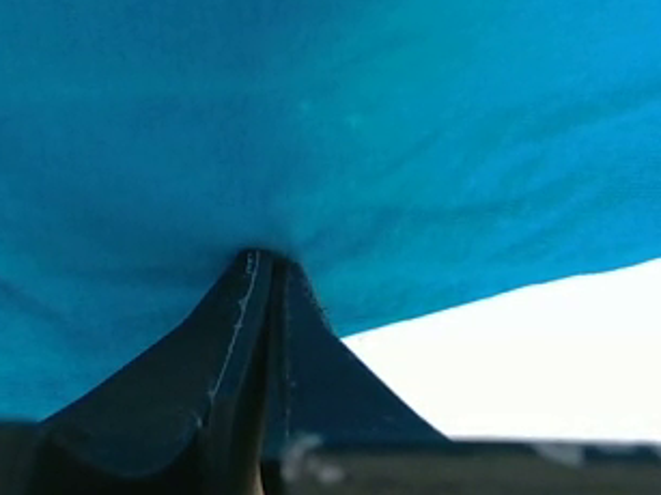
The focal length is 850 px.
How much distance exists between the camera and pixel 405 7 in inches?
4.39

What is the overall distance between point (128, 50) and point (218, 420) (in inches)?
2.01

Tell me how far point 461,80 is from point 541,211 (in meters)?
0.039

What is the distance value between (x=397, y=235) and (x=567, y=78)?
0.128 feet

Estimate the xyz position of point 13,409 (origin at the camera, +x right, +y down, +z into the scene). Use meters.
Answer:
(-0.060, 0.031, 0.161)

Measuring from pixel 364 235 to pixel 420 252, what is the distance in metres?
0.013

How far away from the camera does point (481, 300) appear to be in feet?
0.569

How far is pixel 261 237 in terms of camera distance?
140 mm

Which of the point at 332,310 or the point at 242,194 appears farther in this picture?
the point at 332,310

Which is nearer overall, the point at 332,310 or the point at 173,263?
the point at 173,263

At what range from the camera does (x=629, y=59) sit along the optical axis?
12.9 cm

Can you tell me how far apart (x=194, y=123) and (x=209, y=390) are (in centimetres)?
4.3

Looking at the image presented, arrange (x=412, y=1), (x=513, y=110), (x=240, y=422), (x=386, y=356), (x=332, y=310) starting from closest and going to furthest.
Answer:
(x=240, y=422) < (x=412, y=1) < (x=513, y=110) < (x=332, y=310) < (x=386, y=356)

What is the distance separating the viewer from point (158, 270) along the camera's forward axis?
14.0 cm

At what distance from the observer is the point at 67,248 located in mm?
131

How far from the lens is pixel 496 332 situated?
18.5 centimetres

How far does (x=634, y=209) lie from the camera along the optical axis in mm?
158

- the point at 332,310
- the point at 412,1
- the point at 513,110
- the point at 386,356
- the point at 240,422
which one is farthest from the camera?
the point at 386,356

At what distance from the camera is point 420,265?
0.156 meters

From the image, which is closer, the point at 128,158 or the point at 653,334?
the point at 128,158

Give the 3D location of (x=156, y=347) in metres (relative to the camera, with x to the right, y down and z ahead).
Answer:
(-0.021, 0.012, 0.101)

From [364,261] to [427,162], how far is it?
0.95 inches

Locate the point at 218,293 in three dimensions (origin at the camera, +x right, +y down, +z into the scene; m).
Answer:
(-0.016, 0.007, 0.124)
